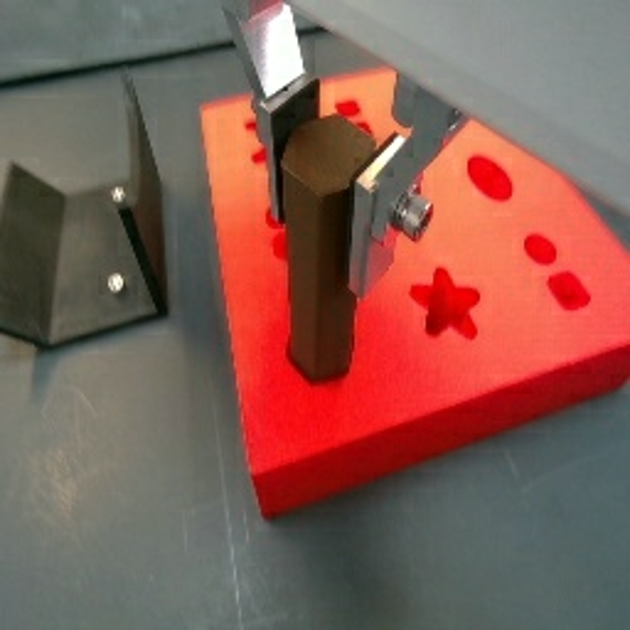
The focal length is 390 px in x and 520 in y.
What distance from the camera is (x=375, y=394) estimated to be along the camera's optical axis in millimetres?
182

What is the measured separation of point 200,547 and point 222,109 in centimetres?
23.4

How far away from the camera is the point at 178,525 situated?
8.03 inches

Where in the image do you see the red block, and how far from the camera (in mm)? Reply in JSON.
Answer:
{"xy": [468, 370], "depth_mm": 187}

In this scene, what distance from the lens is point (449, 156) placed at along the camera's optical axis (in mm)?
265

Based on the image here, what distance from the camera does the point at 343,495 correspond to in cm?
20.9

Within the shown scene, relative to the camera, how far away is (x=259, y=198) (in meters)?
0.249

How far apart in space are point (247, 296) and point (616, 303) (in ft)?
0.653

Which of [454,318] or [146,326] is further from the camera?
[146,326]

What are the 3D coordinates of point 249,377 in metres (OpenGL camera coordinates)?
(-0.028, -0.023, -0.188)

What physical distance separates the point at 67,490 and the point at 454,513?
0.700ft

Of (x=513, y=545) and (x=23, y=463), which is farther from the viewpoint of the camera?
(x=23, y=463)

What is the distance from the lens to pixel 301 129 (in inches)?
5.19

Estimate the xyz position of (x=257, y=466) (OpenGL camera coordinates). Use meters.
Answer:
(-0.022, -0.049, -0.166)

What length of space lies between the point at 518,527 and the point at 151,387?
220 millimetres

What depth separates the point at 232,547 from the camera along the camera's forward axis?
0.198 metres

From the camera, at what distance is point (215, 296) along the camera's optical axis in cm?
27.7

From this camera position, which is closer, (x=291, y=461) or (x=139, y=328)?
(x=291, y=461)
